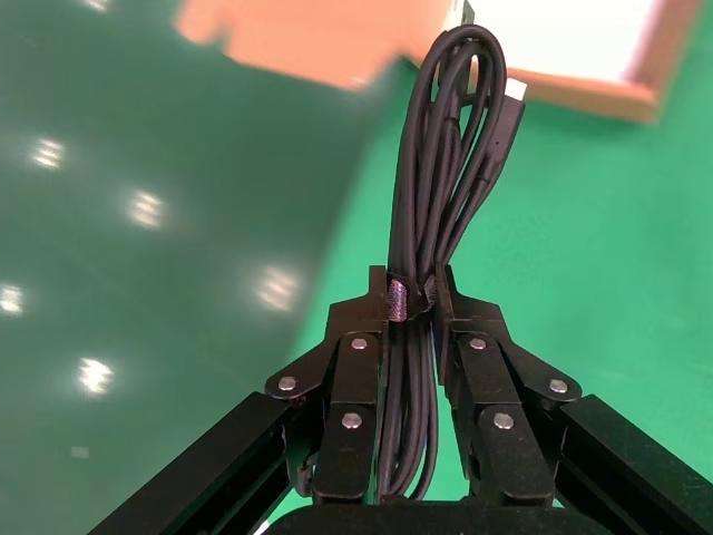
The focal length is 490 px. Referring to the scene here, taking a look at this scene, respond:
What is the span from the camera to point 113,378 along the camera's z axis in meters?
0.588

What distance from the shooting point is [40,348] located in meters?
0.655

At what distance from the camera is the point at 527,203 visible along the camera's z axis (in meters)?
0.354

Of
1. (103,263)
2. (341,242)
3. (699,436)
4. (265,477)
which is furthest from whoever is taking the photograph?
(103,263)

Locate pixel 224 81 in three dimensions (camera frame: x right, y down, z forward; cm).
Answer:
(-13.2, -18.6, 49.6)

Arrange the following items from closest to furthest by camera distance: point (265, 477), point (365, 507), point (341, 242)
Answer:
1. point (365, 507)
2. point (265, 477)
3. point (341, 242)

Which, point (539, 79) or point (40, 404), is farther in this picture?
point (40, 404)

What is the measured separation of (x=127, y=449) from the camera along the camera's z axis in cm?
58.1

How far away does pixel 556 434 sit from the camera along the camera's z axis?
0.100 metres

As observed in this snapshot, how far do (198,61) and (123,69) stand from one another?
11.8 cm

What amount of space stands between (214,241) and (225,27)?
0.201 m

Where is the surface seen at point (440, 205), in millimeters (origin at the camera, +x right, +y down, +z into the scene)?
(27, -20, 153)

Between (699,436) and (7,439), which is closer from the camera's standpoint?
(699,436)

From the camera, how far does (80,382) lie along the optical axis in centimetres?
61.7

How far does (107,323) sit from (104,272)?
6.1cm

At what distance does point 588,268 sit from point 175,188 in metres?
0.418

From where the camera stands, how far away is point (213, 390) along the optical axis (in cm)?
51.3

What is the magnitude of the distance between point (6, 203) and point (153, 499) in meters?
0.765

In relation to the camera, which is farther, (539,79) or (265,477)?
(539,79)

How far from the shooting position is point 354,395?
0.334 feet

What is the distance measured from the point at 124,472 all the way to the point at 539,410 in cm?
61.2

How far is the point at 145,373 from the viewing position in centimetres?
56.2

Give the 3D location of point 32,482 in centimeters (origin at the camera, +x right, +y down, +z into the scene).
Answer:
(-43.5, 29.0, 67.1)
